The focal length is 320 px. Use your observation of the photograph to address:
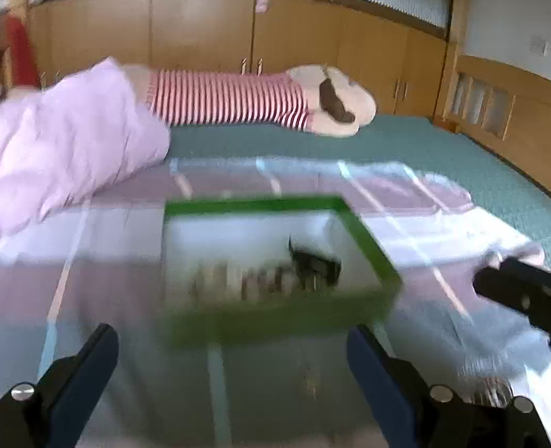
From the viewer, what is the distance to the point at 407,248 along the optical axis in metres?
0.540

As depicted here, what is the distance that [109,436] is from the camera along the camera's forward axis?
0.222 meters

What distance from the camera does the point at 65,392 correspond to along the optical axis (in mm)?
64

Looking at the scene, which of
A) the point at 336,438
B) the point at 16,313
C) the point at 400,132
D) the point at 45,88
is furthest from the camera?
the point at 400,132

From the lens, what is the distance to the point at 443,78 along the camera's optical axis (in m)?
1.440

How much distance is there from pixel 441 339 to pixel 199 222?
15.21 inches

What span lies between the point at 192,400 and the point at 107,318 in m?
0.147

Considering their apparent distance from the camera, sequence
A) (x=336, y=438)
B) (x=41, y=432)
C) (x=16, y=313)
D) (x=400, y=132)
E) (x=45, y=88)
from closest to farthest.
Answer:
(x=41, y=432), (x=336, y=438), (x=16, y=313), (x=45, y=88), (x=400, y=132)

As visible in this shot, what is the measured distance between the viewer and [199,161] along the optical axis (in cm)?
72.3

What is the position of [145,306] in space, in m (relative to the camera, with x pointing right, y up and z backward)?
(-0.158, -0.101, -0.365)

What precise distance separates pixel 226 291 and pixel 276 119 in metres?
0.758

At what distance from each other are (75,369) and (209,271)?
1.130ft

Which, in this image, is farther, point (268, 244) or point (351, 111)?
point (351, 111)

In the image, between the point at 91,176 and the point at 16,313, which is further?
the point at 91,176

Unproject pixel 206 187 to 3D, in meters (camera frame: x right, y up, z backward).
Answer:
(-0.134, 0.072, -0.621)

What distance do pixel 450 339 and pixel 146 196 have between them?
0.561m

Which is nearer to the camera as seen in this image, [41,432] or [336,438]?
[41,432]

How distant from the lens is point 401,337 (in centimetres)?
37.7

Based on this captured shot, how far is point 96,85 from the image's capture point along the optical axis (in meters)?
0.595

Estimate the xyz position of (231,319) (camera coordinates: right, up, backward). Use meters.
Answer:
(-0.043, -0.096, -0.311)

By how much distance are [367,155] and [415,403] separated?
90.5 centimetres

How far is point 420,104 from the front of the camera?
1498 millimetres

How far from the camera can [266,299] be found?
401 mm
